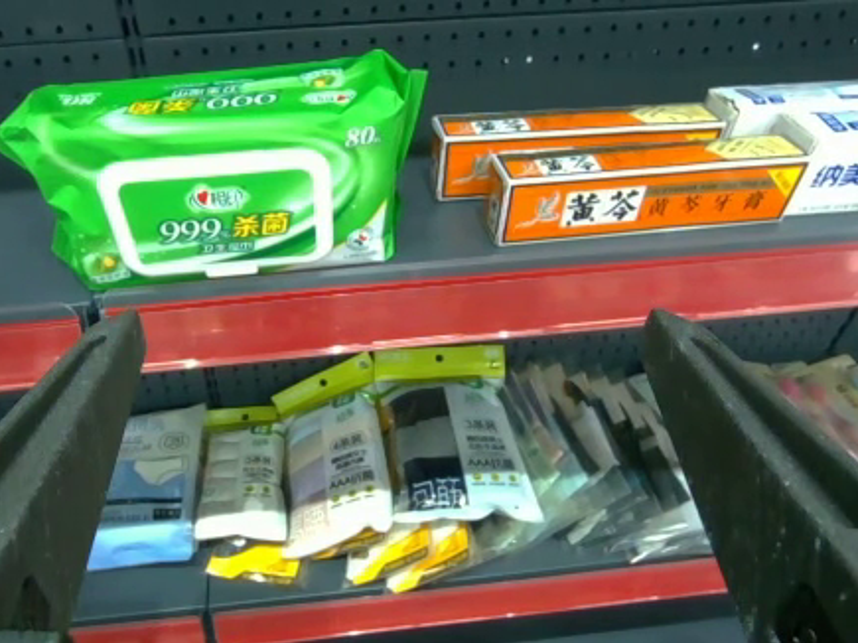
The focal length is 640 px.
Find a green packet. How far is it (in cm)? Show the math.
Position in the image: (215, 174)
Edges: (42, 192), (405, 153)
Apparent span = √((405 − 42)² + (192 − 153)²) = 365 px
Actual span ≈ 18.8 cm
Distance from the camera = focal length × actual span ÷ apparent span = 640 × 18.8 ÷ 365 = 33.0 cm
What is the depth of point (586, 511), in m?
0.78
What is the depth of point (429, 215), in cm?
42.5
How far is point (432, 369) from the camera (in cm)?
80.3
